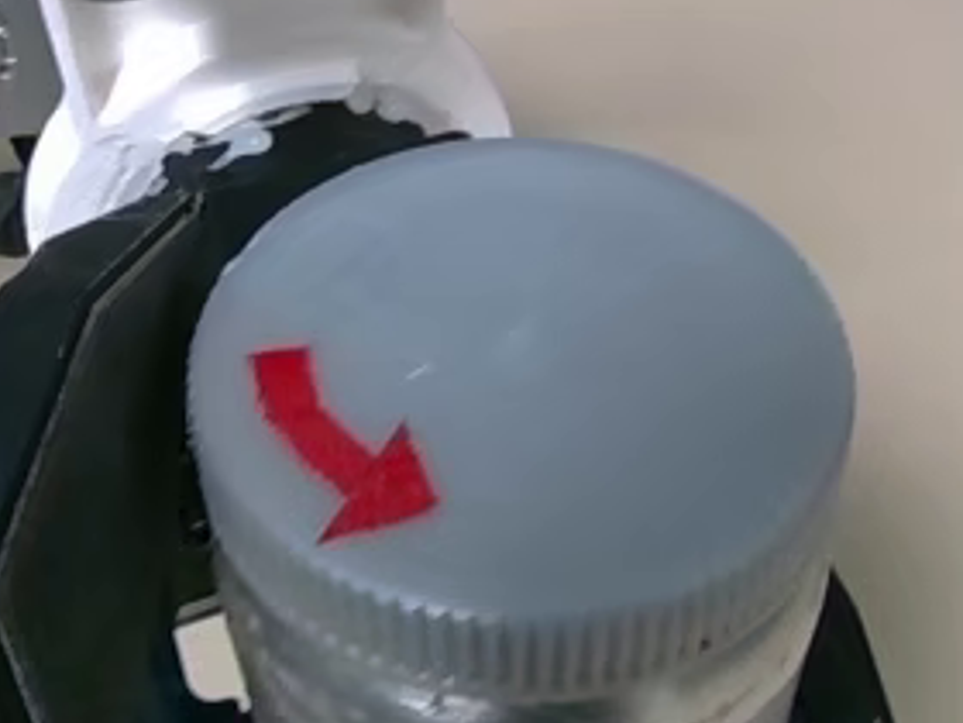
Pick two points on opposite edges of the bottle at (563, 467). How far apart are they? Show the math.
Actual size ≈ 4.8 cm
Edge pixels: (185, 403), (833, 514)
Apparent size = √((833 - 185)² + (514 - 403)²) = 657 px
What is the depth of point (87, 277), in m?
0.10
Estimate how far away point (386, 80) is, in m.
0.17
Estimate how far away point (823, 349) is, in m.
0.11
